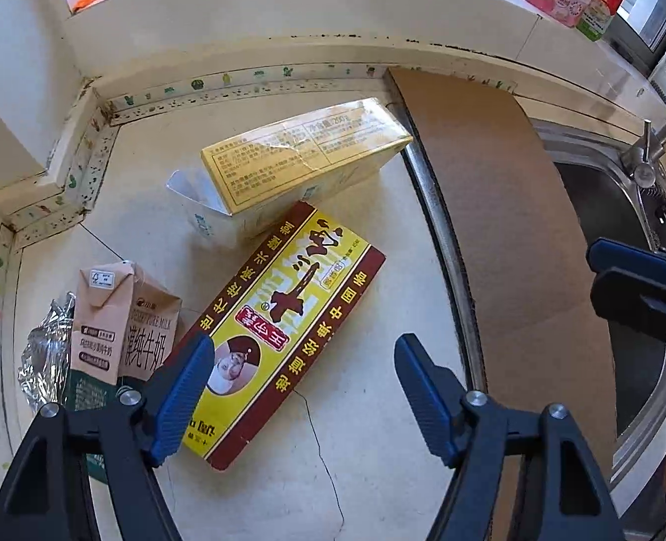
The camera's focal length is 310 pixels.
Question: In this picture, how far from the camera is the spot at pixel 435,439? Spell it out.
Answer: Eight centimetres

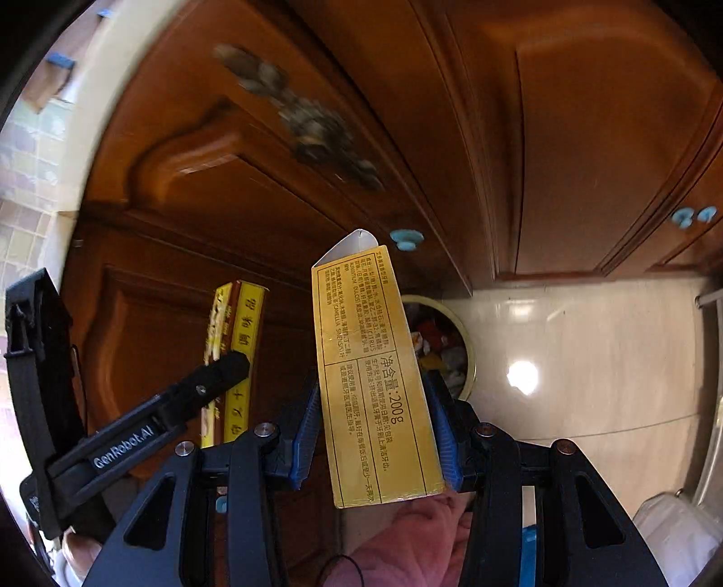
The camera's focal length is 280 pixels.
Question: In this picture, how far from the camera is the spot at pixel 311,104? Spell it out.
Answer: Twelve centimetres

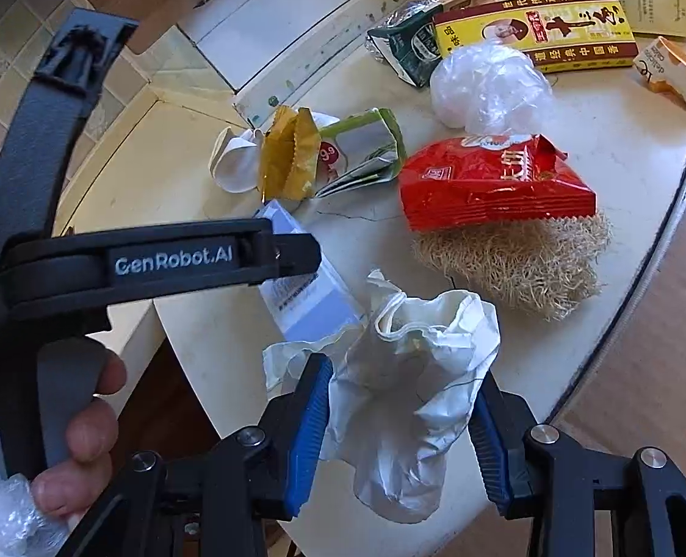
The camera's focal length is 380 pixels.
Question: In this picture, how far from the camera is the spot at pixel 487,13? Spell it out.
Answer: Nineteen centimetres

